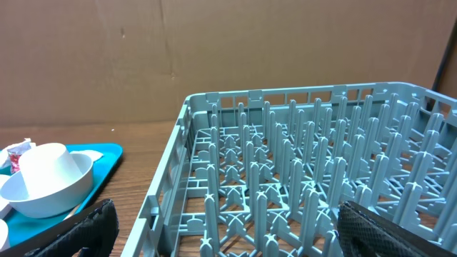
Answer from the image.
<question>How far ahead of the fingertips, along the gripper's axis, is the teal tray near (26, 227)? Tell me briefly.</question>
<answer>About 0.163 m.</answer>
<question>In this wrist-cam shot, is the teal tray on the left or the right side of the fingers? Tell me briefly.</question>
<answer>That's left.</answer>
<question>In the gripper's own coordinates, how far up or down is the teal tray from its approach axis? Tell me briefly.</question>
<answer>Jog 0.193 m down.</answer>
